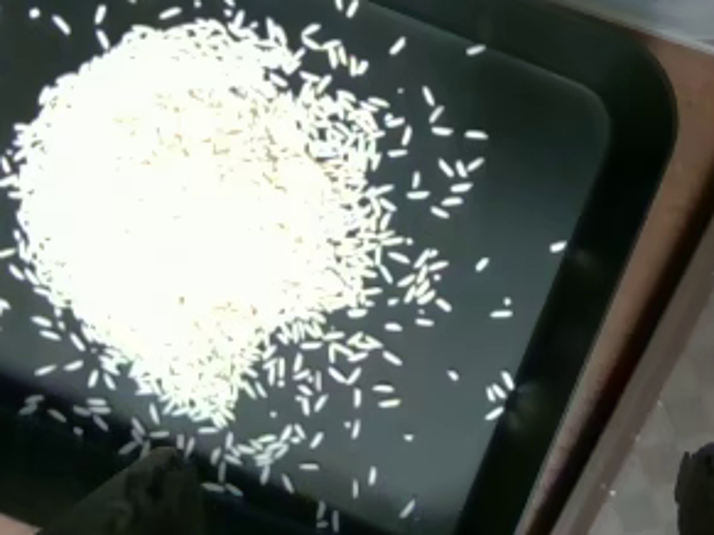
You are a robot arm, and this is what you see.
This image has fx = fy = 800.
Q: distance between pixel (187, 317) and pixel (266, 148)?
(A) 6.1 cm
(B) 57.0 cm
(C) 27.0 cm
(D) 12.8 cm
=> (A)
How far from the camera would you say pixel (675, 396) is?
(A) 126.0 cm
(B) 25.0 cm
(C) 42.9 cm
(D) 73.5 cm
=> (B)
Camera-to-pixel (506, 523) range?
(A) 40.1 cm
(B) 25.4 cm
=> (B)
how far away is pixel (266, 148) from the camera in this shot
(A) 25.5 cm
(B) 13.6 cm
=> (A)
For this image, determine the depth of pixel (712, 62).
(A) 2.8 cm
(B) 23.9 cm
(C) 5.7 cm
(D) 11.7 cm
=> (B)
Work out how far pixel (187, 317) is from the camera's viewpoint.
(A) 41.1 cm
(B) 26.6 cm
=> (B)
What depth would a depth sensor at the camera report for pixel (163, 273)?
(A) 17.6 cm
(B) 11.7 cm
(C) 40.0 cm
(D) 26.5 cm
=> (D)
